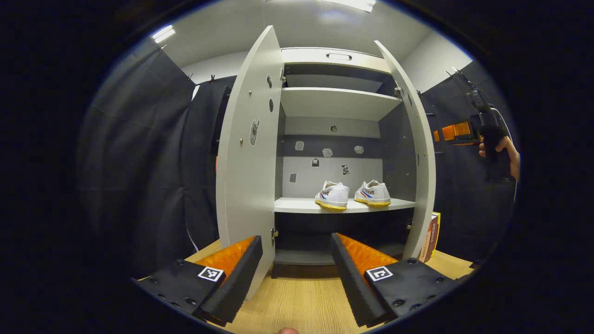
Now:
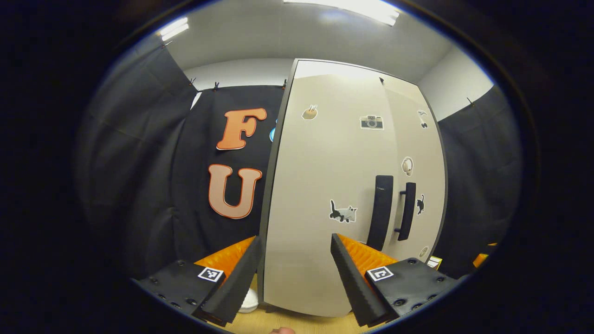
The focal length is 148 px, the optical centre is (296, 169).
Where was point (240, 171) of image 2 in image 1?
hidden
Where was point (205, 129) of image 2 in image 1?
[208, 116]
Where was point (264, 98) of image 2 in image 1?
hidden
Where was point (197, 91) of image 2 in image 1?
[196, 84]
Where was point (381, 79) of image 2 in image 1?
[351, 56]
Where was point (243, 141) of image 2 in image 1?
hidden
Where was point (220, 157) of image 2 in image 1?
hidden
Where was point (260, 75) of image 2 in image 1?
hidden
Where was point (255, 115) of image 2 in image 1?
hidden
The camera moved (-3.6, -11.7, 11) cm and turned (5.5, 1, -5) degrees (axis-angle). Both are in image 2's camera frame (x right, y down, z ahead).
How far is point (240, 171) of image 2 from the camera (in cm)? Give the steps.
In image 1: hidden, so can't triangulate
Estimated depth ≈ 75.2 cm
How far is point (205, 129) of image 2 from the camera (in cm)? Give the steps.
In image 1: (208, 116)
Lens distortion: too large to triangulate
Estimated depth ≈ 81.9 cm
